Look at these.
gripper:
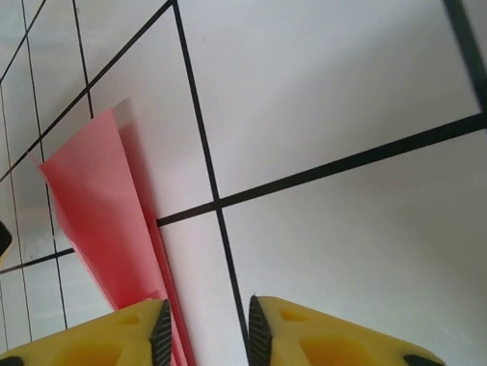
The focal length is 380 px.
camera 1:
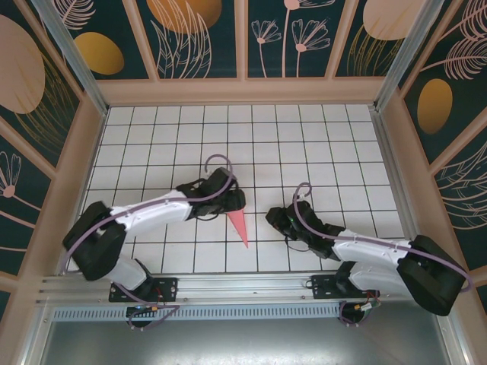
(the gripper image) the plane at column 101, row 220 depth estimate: 9 inches
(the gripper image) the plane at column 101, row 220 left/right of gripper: Left
